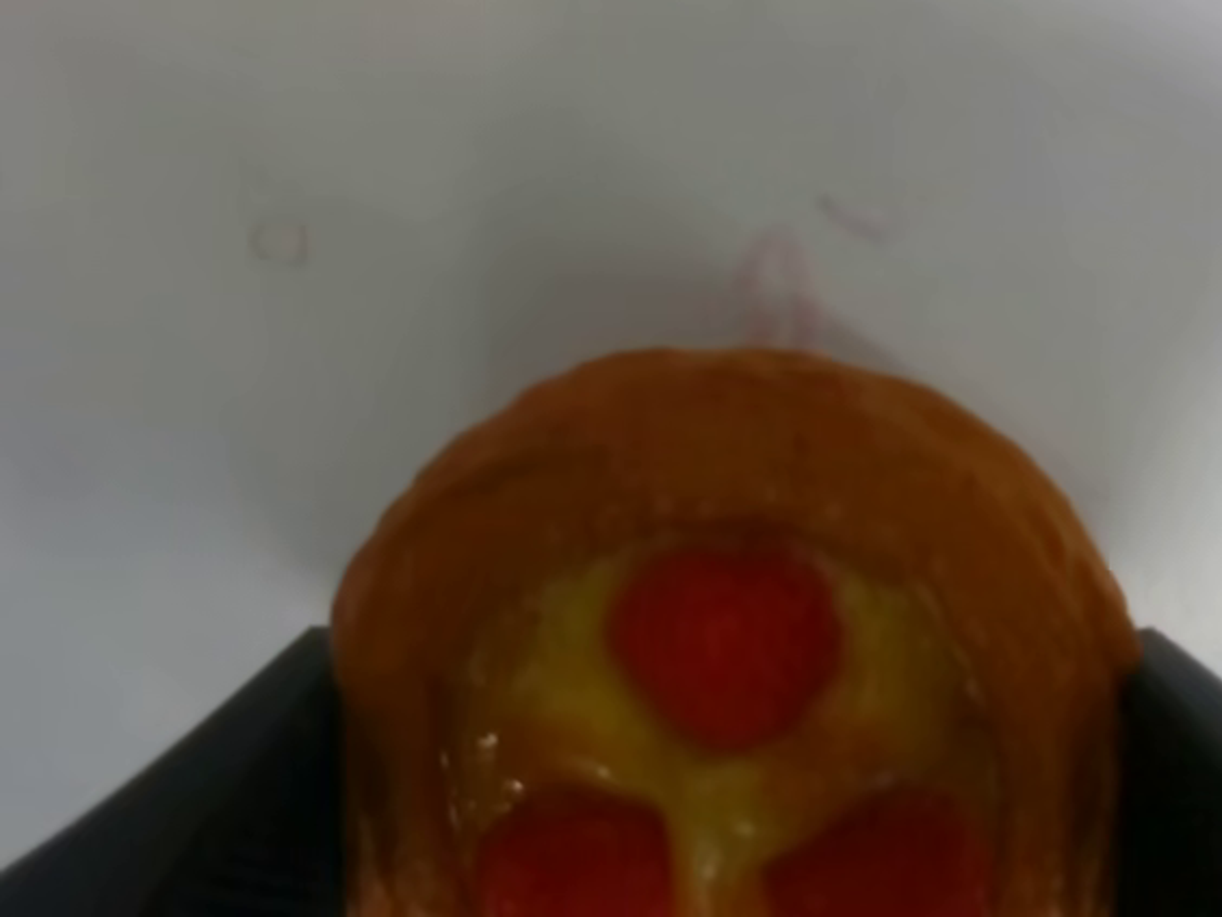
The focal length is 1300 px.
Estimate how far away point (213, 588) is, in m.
0.120
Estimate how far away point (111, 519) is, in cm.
11.9
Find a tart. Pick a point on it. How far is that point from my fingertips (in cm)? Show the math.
Where the fingertips would meet: at (739, 740), depth ≈ 12.0 cm
Tart: at (724, 614), depth ≈ 9.6 cm
Forward = object depth - fingertip depth = 9.6 - 12.0 = -2.4 cm
Right of the fingertips ≈ -0.2 cm
Down from the fingertips ≈ -1.5 cm
Distance = sqrt(forward^2 + right^2 + down^2) = sqrt((-2.4)^2 + (-0.2)^2 + (-1.5)^2) = 2.8 cm
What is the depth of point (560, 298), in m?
0.113
